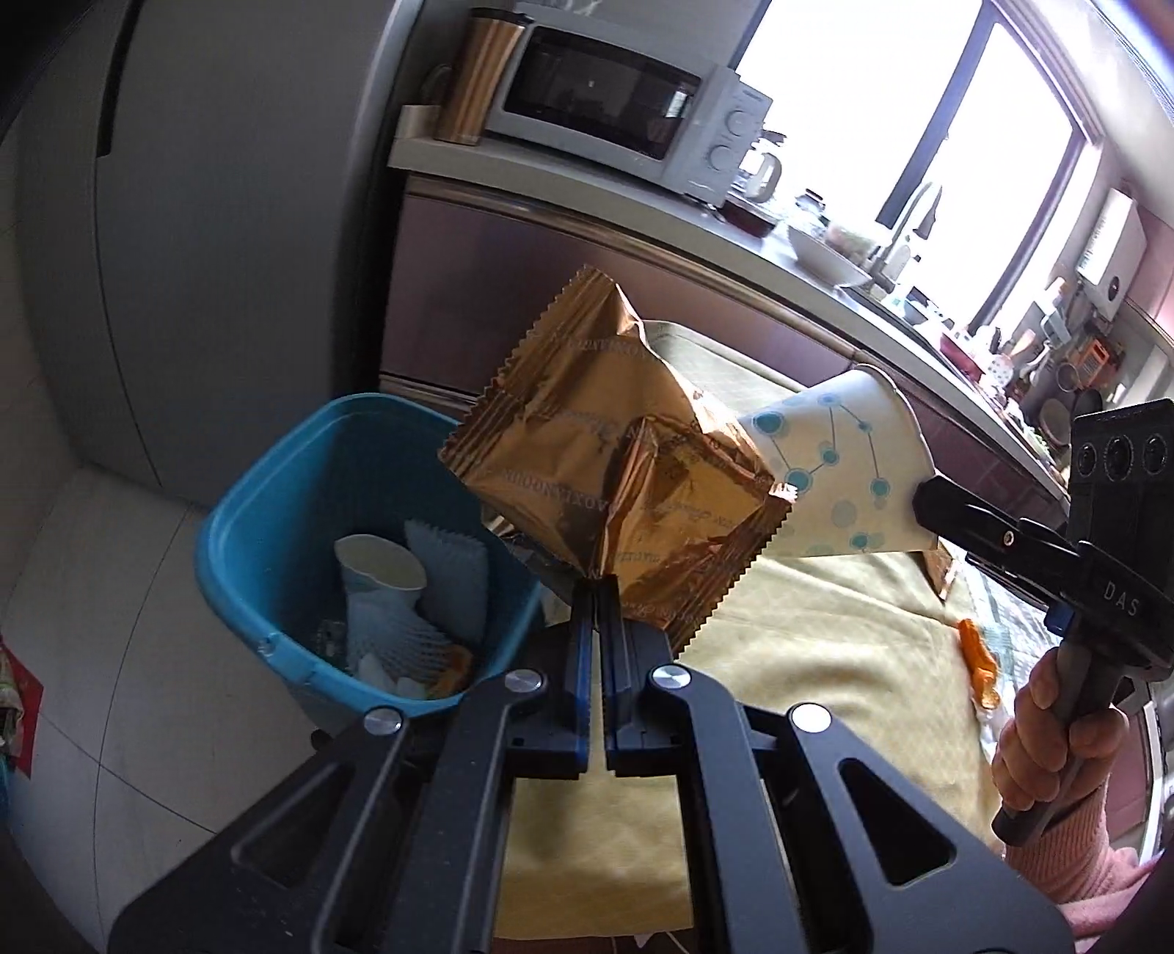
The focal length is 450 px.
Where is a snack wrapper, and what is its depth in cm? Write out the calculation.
Position in the image: (617, 465)
Opposite edges: (504, 366), (749, 562)
Apparent size = √((749 − 504)² + (562 − 366)²) = 314 px
Physical size ≈ 8.3 cm
Distance from the camera = focal length × physical size / apparent size = 450 × 8.3 / 314 = 11.9 cm
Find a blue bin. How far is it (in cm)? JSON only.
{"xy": [356, 468], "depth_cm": 31.5}
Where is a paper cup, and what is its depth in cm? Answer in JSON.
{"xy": [845, 442], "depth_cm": 14.3}
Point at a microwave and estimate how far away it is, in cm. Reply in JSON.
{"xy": [596, 91], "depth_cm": 50.7}
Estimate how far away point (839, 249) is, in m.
0.93
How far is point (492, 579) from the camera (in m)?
0.35
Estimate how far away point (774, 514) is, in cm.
11.5
